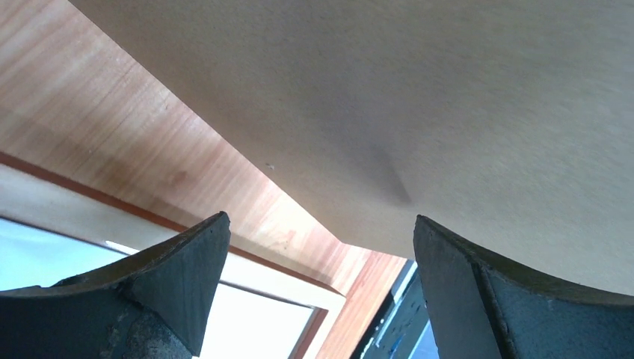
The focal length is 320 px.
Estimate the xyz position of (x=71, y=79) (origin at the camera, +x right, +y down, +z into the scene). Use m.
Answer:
(-0.098, -0.040, 0.124)

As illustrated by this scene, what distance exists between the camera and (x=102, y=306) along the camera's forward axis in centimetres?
6.3

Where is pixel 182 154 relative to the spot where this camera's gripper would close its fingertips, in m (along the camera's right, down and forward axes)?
(-0.069, -0.032, 0.011)

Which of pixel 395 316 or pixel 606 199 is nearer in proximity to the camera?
pixel 606 199

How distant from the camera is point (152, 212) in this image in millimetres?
158

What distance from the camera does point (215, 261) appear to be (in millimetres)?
129

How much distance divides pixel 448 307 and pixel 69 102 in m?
0.160

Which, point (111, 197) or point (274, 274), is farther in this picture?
point (274, 274)

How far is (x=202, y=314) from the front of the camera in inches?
4.60

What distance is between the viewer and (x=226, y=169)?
17.9 centimetres

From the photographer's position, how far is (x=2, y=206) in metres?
0.109

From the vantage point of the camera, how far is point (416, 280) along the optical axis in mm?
387

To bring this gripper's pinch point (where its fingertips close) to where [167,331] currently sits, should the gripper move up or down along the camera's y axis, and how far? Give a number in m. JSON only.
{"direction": "down", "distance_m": 0.024}

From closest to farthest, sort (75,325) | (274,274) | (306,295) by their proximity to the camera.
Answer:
(75,325) < (274,274) < (306,295)

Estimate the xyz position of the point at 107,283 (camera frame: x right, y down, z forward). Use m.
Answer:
(-0.047, 0.022, 0.069)

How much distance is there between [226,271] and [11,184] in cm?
10.1

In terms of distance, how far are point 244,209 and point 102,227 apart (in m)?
0.077

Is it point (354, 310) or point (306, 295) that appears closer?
point (306, 295)

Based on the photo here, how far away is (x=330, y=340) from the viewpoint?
29.8 cm

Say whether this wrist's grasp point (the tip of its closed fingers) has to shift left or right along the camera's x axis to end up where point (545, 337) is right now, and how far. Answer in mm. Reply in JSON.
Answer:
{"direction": "right", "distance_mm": 45}

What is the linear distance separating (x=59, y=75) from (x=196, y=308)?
0.334 ft

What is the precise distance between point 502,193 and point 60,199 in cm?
15.4

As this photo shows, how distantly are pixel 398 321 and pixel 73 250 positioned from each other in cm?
34.4

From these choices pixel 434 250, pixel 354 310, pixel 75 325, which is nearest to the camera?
pixel 75 325

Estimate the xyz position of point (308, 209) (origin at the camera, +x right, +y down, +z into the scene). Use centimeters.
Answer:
(-1.0, 1.8, 21.6)

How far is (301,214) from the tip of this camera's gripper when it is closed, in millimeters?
79

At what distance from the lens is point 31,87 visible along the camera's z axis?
0.384ft
